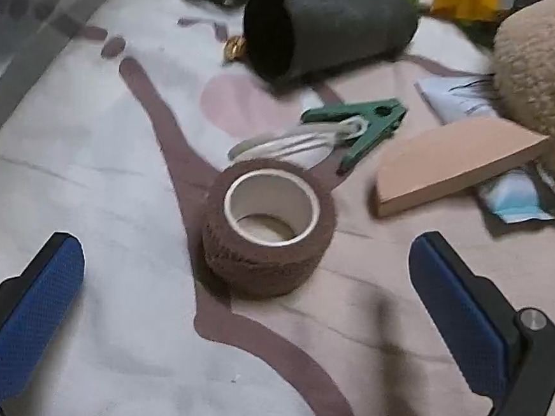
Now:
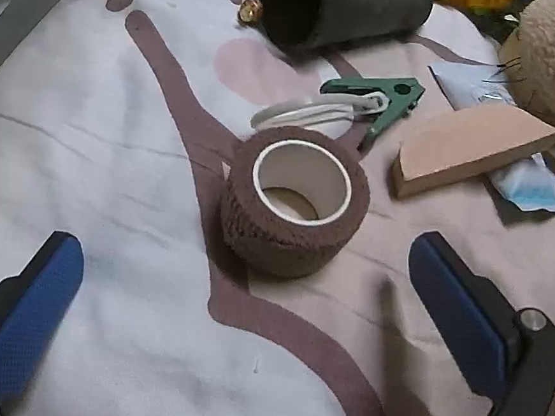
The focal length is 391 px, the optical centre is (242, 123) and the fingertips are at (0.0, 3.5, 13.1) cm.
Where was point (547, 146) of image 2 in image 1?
[534, 155]
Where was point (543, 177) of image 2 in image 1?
[535, 186]
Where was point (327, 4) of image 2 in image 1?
[300, 37]
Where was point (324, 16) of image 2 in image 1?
[298, 48]
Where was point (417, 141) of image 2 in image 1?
[395, 162]
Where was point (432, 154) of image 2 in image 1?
[409, 174]
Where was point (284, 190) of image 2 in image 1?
[262, 216]
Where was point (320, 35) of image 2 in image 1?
[299, 65]
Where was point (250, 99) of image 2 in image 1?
[231, 133]
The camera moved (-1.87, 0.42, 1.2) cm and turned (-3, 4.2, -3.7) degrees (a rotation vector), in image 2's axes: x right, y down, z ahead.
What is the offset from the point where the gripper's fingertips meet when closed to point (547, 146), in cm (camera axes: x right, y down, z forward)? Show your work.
Same point in image 1: (534, 155)
Lens distortion: too large to triangulate
Depth: about 14.3 cm
Right of the camera: about 14.3 cm
Down from the camera: about 1.1 cm
Offset = (right, down, depth) - fingertips = (14.3, 1.1, 14.3) - (0.0, 3.5, 13.1) = (14.3, -2.4, 1.2) cm
Would the fingertips close on that exact spot? no
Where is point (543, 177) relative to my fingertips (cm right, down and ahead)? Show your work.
Same point in image 1: (535, 186)
Lens distortion: too large to triangulate
Depth: about 15.1 cm
Right of the camera: about 15.0 cm
Down from the camera: about 2.7 cm
Offset = (right, down, depth) - fingertips = (15.0, 2.7, 15.1) - (0.0, 3.5, 13.1) = (15.0, -0.8, 2.0) cm
Would the fingertips close on that exact spot? no
